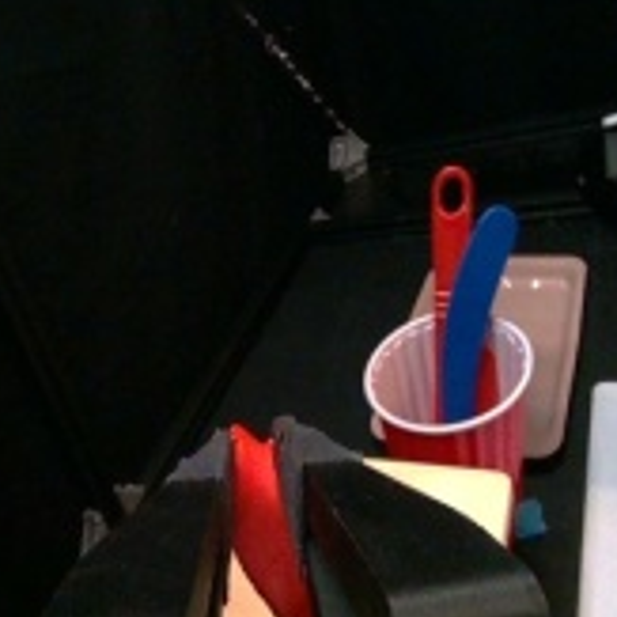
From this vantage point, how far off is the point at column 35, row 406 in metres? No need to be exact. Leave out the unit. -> 0.48
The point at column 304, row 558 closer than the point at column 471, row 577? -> No
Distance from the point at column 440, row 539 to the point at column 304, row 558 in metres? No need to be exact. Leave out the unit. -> 0.05
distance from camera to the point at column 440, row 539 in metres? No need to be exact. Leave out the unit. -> 0.09
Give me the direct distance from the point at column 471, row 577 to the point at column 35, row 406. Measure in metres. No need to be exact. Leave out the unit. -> 0.48
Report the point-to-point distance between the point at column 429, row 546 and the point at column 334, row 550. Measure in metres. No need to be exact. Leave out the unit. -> 0.02
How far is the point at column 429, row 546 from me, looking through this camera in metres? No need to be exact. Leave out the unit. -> 0.08
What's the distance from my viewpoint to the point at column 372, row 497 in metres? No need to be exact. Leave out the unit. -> 0.10
